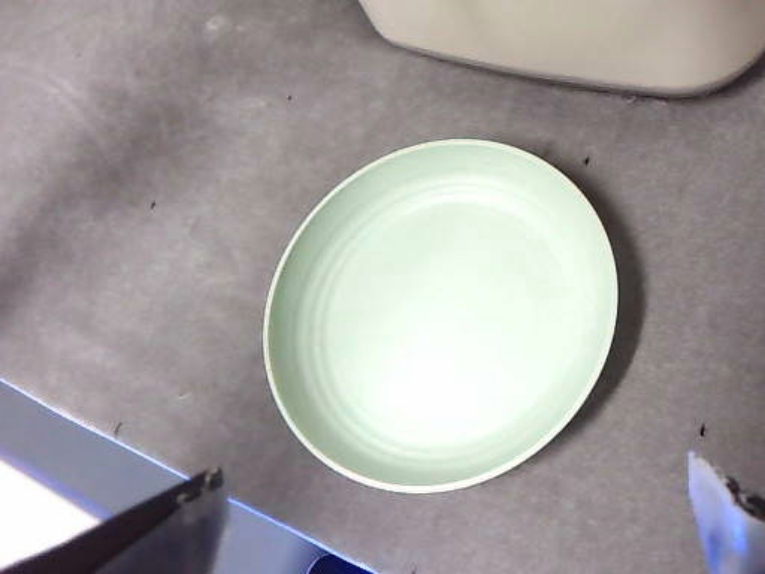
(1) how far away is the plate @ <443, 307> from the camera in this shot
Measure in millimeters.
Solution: Somewhere near 379 mm.
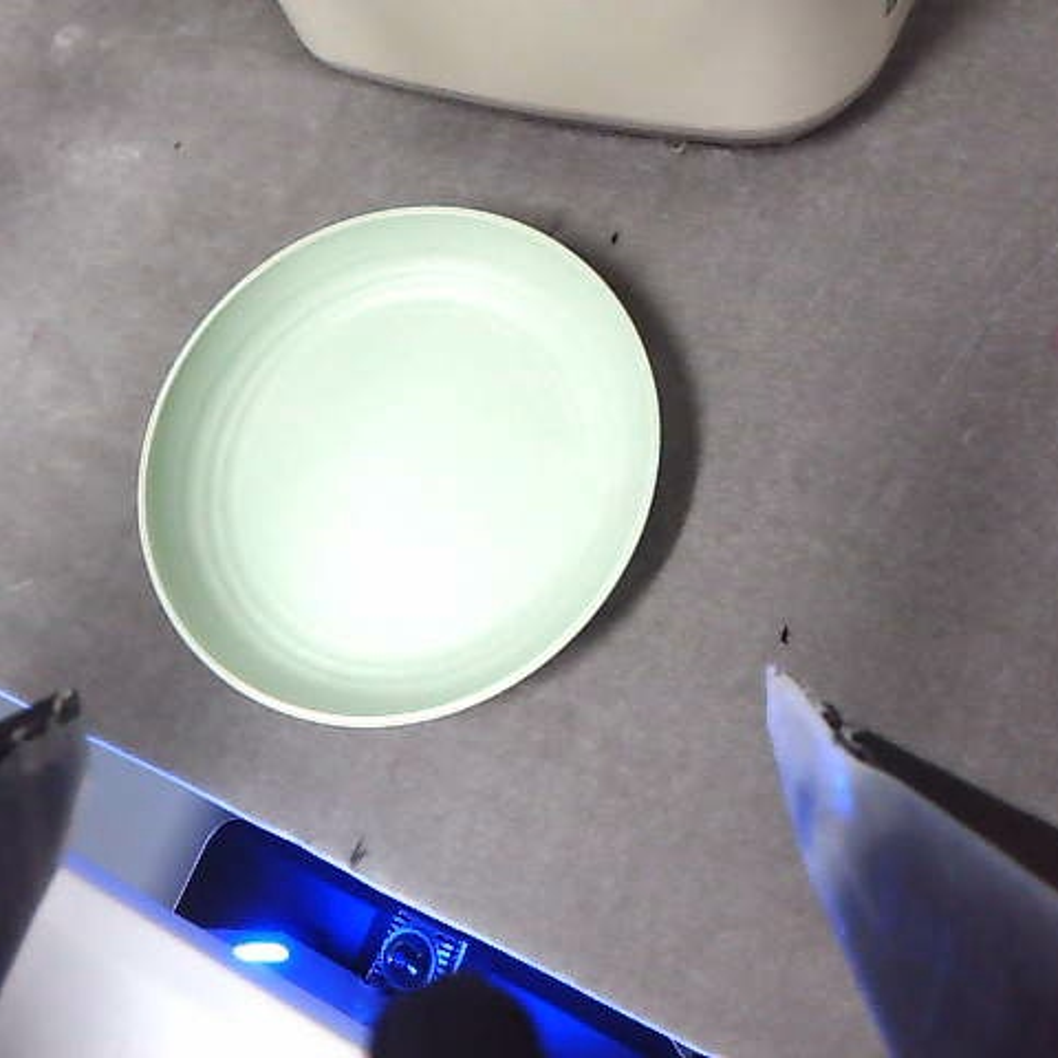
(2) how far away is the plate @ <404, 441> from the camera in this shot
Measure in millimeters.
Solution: Somewhere near 380 mm.
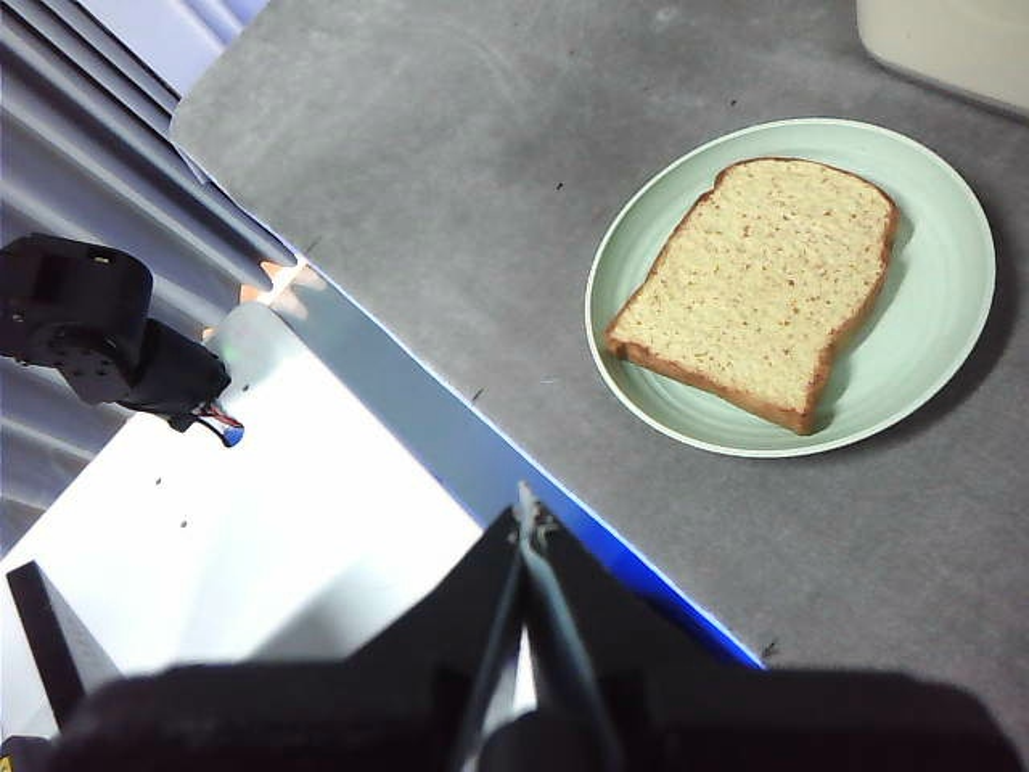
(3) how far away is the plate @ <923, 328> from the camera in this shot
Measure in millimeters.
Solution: Somewhere near 350 mm.
